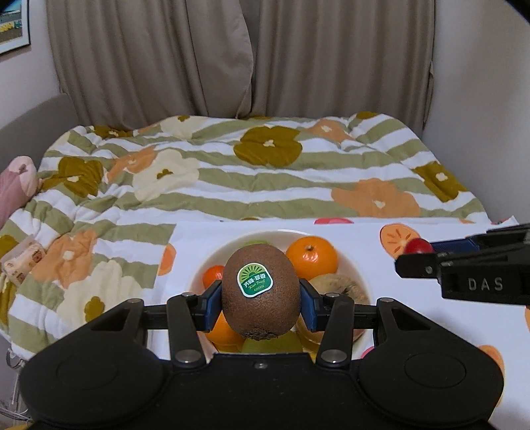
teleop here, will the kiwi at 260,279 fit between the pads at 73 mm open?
yes
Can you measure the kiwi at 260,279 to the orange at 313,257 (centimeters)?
13.9 cm
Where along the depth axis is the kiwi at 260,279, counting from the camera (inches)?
5.1 in
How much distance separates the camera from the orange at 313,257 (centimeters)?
25.7 cm
